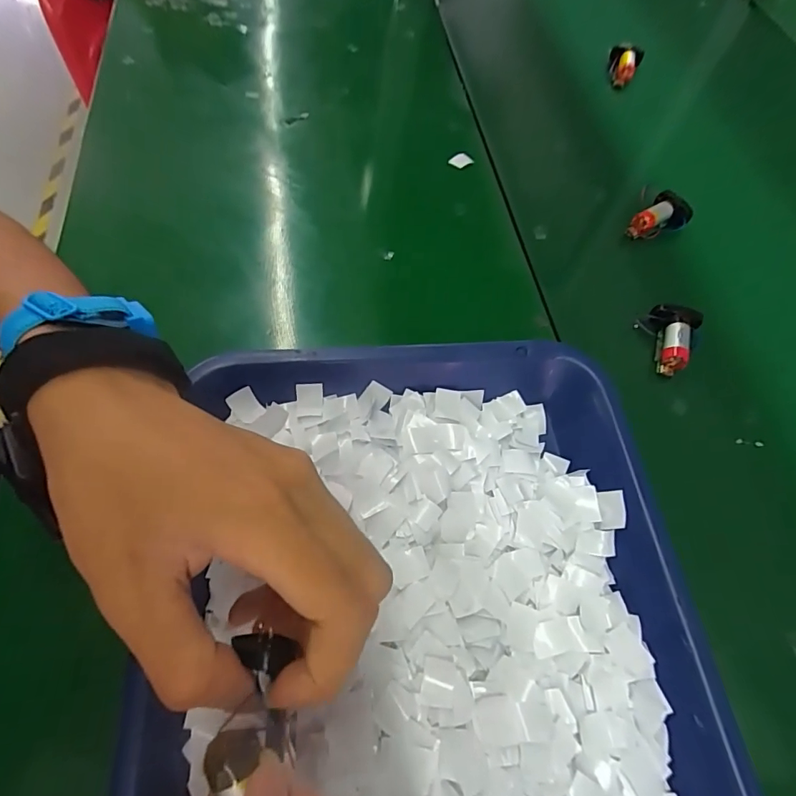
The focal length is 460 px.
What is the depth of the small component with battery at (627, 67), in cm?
48.3
